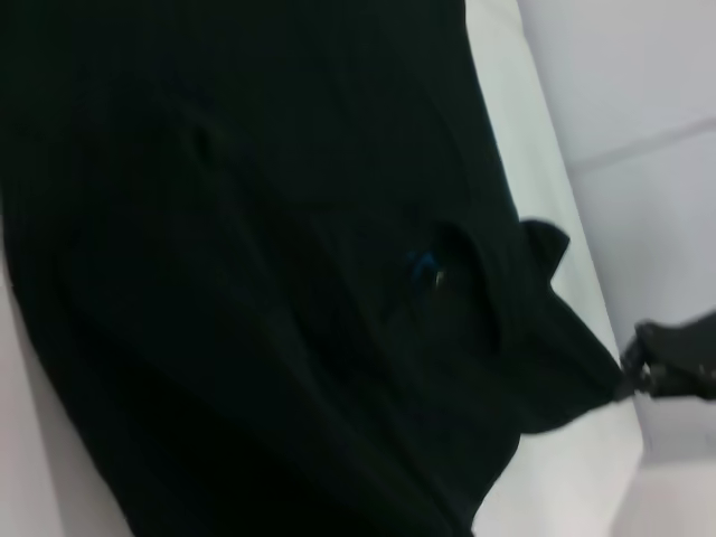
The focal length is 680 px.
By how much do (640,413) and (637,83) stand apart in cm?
44.0

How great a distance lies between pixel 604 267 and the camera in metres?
0.95

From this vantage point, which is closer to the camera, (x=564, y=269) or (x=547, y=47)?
(x=564, y=269)

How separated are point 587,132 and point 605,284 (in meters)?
0.21

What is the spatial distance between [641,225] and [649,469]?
327 millimetres

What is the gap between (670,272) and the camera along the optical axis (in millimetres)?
915

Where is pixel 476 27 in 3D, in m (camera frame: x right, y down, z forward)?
(0.132, -0.258, 0.720)

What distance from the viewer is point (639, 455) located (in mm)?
853

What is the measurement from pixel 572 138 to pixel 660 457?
0.45 metres

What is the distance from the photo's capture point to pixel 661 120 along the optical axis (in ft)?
2.95

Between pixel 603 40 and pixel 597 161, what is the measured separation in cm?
16.1

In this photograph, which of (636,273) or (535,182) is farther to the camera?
(636,273)

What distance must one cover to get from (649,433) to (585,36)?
0.55 meters

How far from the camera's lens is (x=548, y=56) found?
96.1 centimetres

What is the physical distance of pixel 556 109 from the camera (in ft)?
3.15

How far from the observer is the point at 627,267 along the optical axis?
0.94m

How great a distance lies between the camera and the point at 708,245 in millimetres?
889

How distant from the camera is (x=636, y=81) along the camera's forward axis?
0.91 metres

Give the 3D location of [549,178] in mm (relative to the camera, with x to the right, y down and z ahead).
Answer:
(247, -118, 848)

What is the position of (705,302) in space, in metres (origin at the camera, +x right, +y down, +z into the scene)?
(0.464, 0.039, 0.901)
